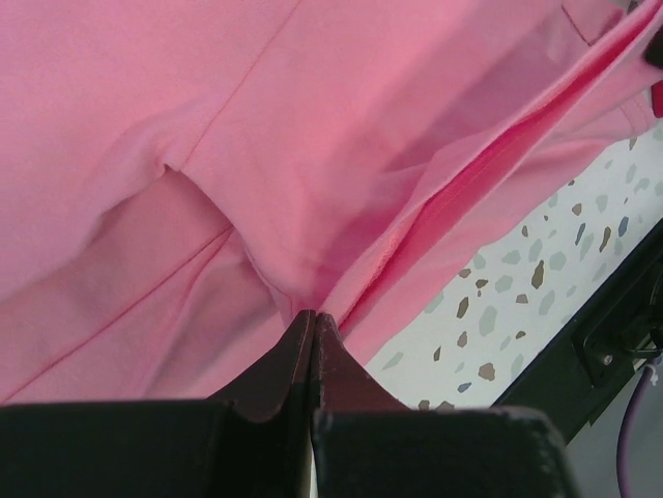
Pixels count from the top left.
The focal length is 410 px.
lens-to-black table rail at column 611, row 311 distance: 31.2 cm
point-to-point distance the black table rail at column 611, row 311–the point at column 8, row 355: 37.1 cm
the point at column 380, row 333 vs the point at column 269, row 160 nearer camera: The point at column 269, row 160
